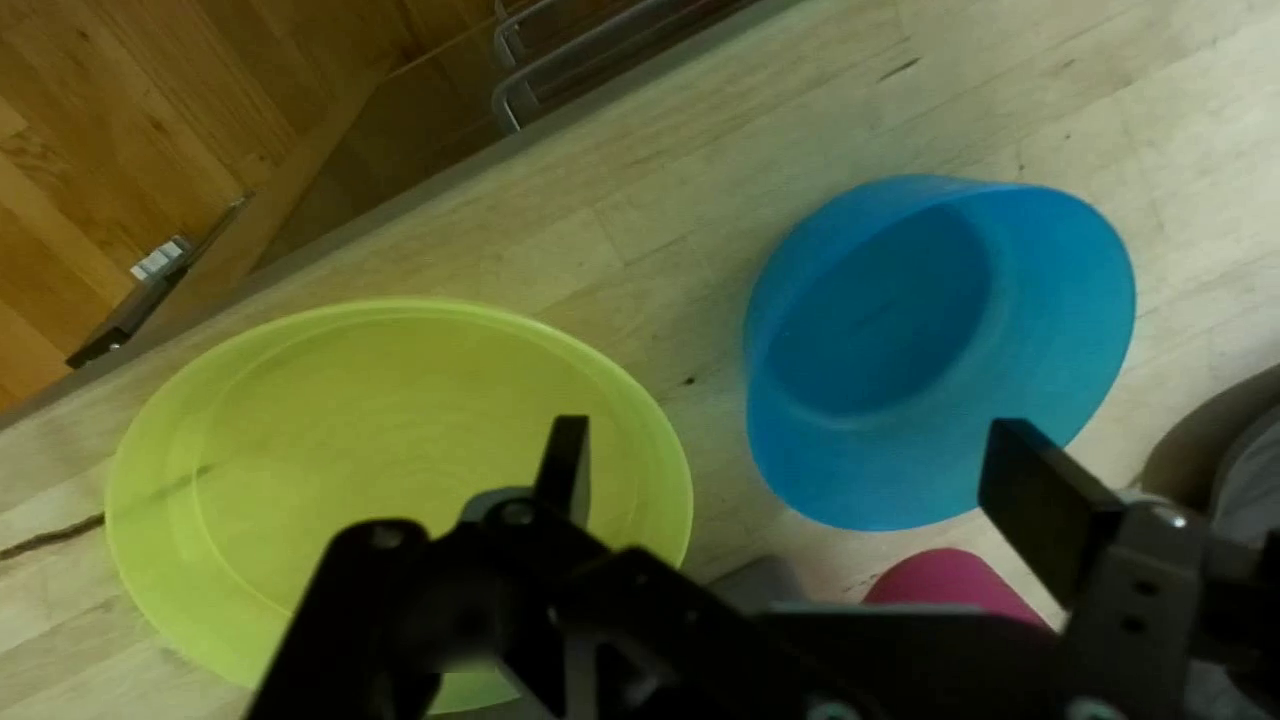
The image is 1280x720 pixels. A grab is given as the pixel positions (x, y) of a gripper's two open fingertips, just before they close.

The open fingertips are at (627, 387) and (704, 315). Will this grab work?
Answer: No

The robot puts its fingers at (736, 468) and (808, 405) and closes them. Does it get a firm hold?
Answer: Yes

